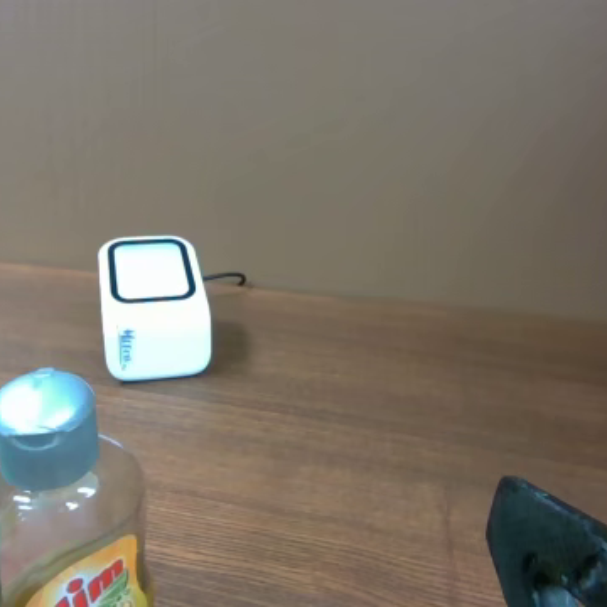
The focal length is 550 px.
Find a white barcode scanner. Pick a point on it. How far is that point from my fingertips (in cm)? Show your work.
Where the fingertips would meet: pixel (224, 503), depth: about 9.5 cm
White barcode scanner: pixel (154, 302), depth: about 46.4 cm
Forward = object depth - fingertip depth = 46.4 - 9.5 = 36.9 cm
Right of the fingertips: about -6.0 cm
Down from the fingertips: about -3.4 cm
Distance = sqrt(forward^2 + right^2 + down^2) = sqrt(36.9^2 + (-6.0)^2 + (-3.4)^2) = 37.5 cm
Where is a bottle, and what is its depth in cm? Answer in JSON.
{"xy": [59, 515], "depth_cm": 16.9}
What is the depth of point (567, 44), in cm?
49.3
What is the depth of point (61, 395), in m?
0.166
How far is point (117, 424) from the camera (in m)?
0.418
